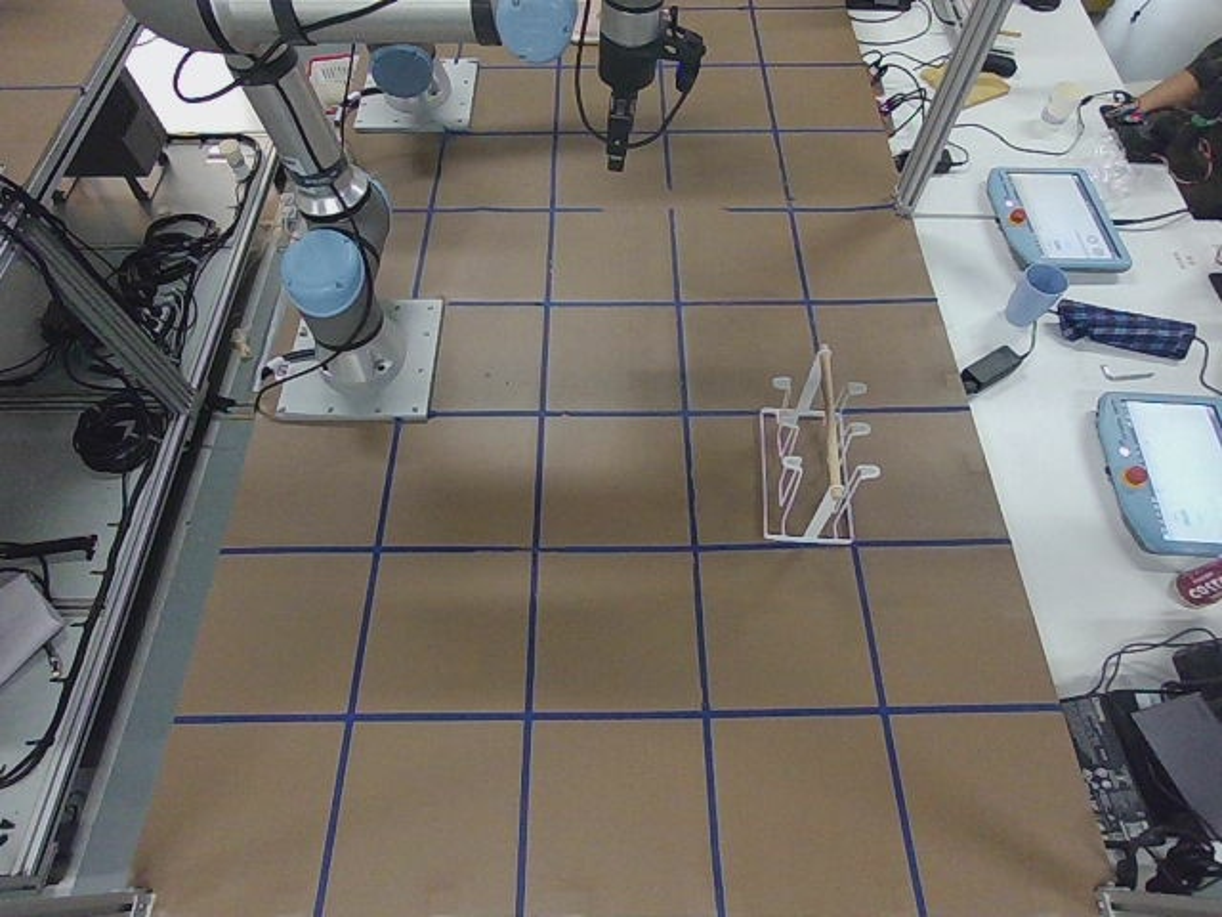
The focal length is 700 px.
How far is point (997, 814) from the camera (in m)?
0.882
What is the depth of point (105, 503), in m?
1.831
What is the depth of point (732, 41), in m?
1.706
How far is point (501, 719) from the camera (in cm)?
94.3
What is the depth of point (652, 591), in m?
1.030
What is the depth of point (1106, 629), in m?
1.072
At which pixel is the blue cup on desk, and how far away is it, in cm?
(1043, 283), 131.2 cm
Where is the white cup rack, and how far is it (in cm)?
(810, 482), 110.8 cm
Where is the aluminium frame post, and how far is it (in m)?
(976, 42), 1.107 m
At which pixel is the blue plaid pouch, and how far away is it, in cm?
(1112, 329), 131.0 cm
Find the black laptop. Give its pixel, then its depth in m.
(1150, 761), 0.904 m
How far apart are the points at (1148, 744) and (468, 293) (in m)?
1.231
